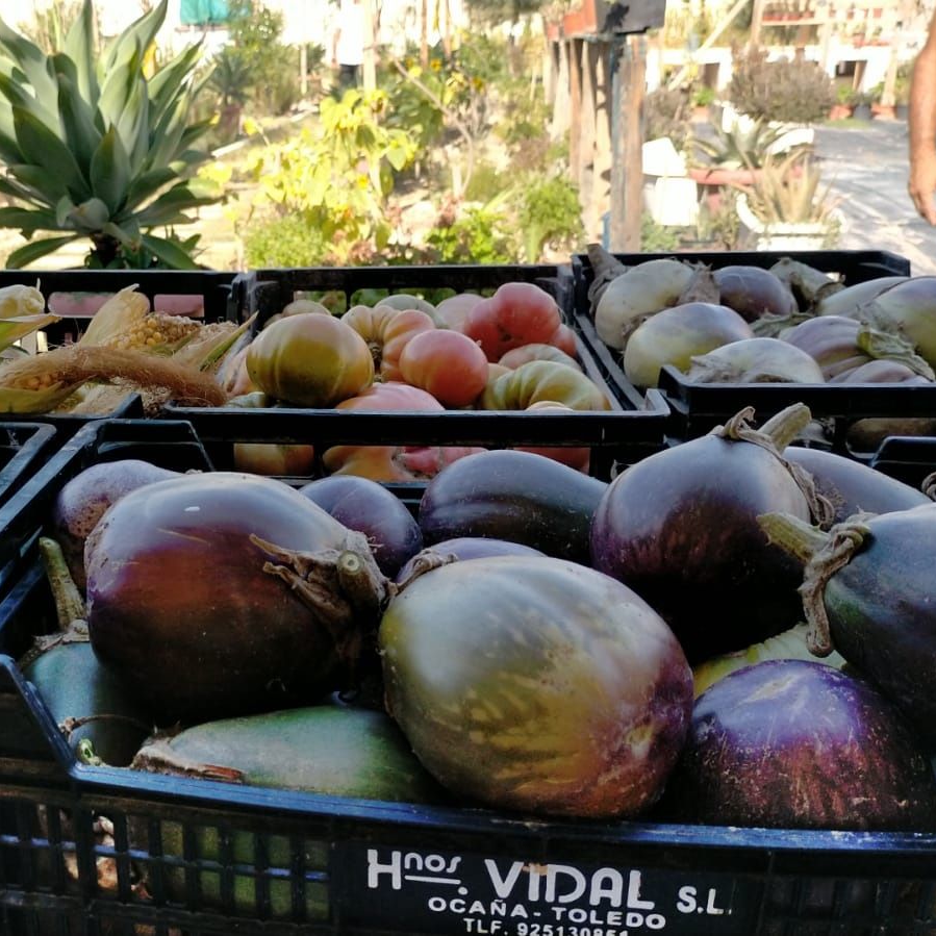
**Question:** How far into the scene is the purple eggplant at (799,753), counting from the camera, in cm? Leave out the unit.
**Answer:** 68.3

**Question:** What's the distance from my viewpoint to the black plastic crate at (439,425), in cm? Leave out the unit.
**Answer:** 101.9

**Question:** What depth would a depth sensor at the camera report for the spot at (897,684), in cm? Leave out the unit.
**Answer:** 70.5

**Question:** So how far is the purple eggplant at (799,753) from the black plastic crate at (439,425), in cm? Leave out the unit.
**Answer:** 38.6

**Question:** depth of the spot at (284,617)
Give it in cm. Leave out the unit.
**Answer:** 73.4

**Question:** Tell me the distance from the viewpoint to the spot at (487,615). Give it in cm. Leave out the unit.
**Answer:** 68.9

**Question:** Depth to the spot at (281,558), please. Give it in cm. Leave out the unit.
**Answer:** 73.7

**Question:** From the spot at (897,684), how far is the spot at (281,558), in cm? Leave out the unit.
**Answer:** 27.9

